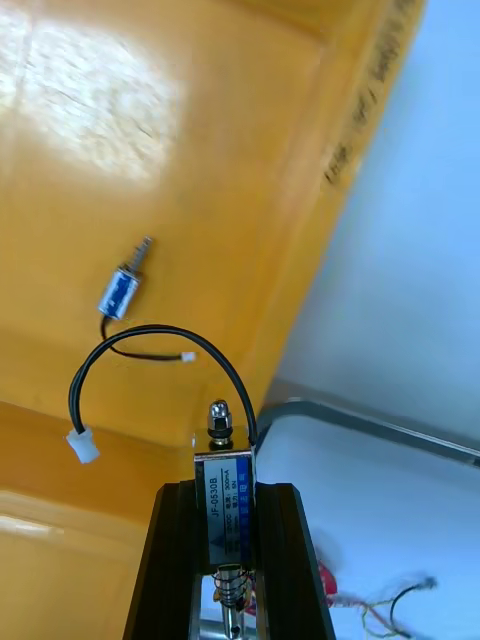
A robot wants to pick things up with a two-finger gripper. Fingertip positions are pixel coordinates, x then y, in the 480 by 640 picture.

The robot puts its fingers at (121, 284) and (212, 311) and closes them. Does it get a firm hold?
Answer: No

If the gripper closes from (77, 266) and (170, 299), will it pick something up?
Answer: Yes

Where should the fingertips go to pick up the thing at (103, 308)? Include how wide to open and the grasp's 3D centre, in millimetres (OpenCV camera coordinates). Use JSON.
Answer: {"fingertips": [[102, 260], [157, 288]], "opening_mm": 36, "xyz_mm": [-61, -22, 238]}

